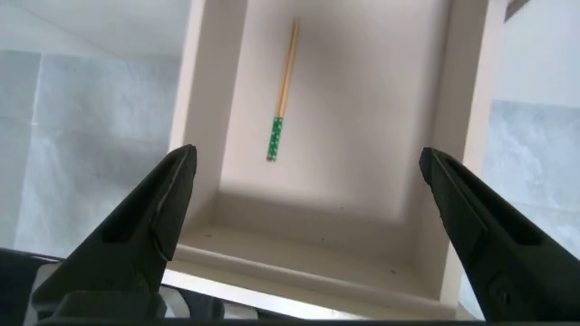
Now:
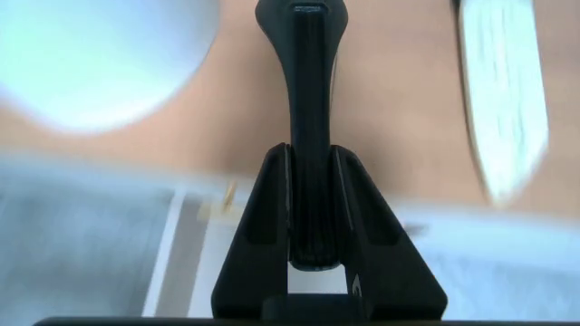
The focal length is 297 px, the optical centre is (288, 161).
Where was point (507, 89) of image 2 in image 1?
out of view
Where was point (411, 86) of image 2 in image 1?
out of view
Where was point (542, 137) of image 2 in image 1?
out of view
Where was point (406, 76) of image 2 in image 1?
out of view
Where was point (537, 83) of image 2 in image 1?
out of view
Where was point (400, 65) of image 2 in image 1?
out of view
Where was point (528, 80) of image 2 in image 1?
out of view
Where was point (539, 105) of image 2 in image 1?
out of view
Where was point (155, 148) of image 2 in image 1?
out of view
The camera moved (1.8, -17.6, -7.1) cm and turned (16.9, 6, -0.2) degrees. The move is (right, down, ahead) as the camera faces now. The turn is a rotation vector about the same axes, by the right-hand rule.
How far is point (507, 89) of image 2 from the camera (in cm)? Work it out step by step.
In image 1: out of view, so can't triangulate
Depth by eye ~ 21.8 cm
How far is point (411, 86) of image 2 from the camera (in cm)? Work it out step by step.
In image 1: out of view, so can't triangulate
Depth by eye ~ 22.4 cm
